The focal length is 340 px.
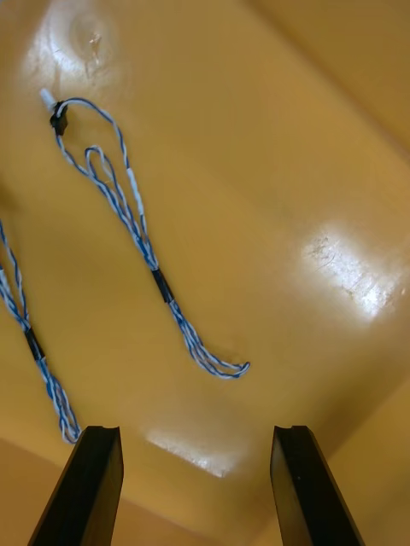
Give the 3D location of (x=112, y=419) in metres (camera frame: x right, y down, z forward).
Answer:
(-0.051, 0.088, 0.201)

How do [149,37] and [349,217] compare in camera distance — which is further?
[349,217]

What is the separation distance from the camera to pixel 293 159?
16.8cm

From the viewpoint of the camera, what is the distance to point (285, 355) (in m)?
0.197

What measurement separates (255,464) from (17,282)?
0.183m

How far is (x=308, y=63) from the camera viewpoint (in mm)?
156

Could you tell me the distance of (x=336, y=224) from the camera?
17.8 centimetres

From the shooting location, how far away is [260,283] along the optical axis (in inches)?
7.24

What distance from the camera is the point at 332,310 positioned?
0.191m

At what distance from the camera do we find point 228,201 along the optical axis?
17.1 cm

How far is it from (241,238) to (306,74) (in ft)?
0.273

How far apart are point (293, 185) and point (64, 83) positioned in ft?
0.389

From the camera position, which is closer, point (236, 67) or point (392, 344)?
point (236, 67)

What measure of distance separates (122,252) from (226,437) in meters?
0.133

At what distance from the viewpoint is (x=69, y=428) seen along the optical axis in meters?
0.198

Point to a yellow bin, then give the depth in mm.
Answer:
[300, 171], 170 mm

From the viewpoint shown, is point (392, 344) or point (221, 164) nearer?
point (221, 164)

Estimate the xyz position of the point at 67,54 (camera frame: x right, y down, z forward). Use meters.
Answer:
(-0.058, -0.098, 0.149)
